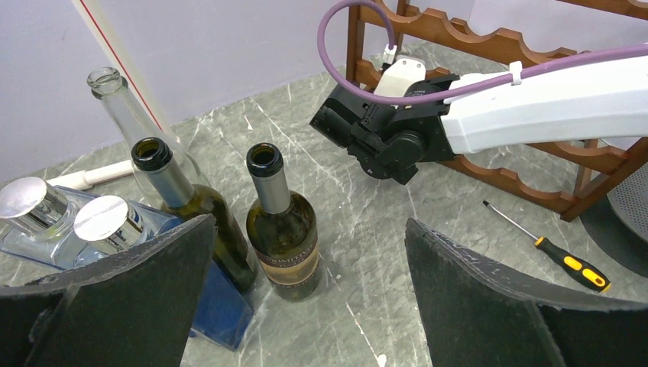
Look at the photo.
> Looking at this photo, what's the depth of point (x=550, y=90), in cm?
24.5 cm.
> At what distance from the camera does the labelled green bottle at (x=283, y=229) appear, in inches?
12.8 in.
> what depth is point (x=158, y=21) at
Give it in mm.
548 mm.
